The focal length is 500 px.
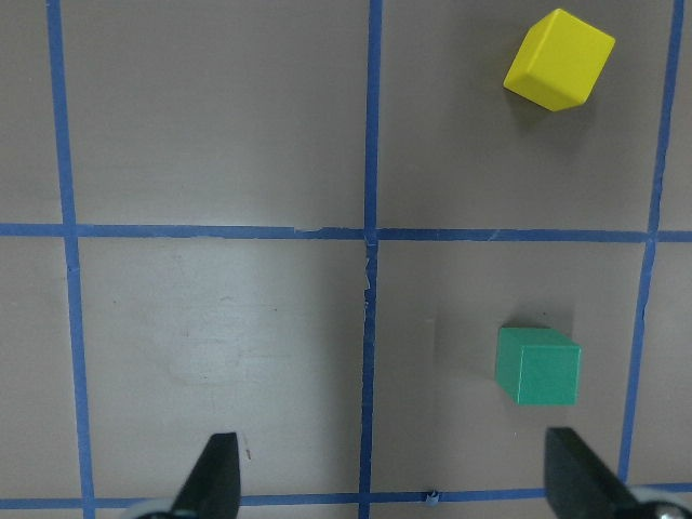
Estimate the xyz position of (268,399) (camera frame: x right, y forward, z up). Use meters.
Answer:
(-0.069, 0.429, -0.118)

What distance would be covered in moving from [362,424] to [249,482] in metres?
0.11

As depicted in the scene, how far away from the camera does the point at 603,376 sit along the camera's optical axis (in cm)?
44.7

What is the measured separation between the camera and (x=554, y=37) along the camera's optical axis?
0.35m

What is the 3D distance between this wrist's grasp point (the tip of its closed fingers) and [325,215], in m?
0.27

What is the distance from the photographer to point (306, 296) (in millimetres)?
416

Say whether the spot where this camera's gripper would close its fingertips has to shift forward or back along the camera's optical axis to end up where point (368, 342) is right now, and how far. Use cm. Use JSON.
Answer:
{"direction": "forward", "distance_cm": 26.6}

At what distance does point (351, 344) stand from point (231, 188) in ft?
0.53

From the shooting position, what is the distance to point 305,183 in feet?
1.32

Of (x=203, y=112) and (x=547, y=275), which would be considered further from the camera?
(x=547, y=275)

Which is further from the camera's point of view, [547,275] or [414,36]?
[547,275]

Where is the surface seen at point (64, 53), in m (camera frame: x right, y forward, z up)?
(-0.213, 0.373, 0.156)

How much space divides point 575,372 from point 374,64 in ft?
0.94

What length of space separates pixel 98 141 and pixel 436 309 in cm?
30.1

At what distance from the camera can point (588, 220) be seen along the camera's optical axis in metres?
0.42

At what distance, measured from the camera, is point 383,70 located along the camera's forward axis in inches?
15.39

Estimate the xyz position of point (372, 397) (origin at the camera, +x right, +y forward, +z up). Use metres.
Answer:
(0.020, 0.435, -0.118)

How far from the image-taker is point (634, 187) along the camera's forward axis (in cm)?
42.0

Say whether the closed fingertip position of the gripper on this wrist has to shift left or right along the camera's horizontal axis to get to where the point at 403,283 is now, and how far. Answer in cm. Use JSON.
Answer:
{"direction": "right", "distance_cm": 3.4}

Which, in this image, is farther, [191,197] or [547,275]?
[547,275]

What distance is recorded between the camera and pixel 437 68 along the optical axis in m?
0.39

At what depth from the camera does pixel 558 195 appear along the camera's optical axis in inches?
16.40

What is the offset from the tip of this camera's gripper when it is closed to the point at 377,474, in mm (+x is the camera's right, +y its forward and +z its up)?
(13, 287, -132)

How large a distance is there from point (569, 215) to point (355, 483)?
29.8 centimetres

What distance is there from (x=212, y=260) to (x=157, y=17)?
0.612 ft
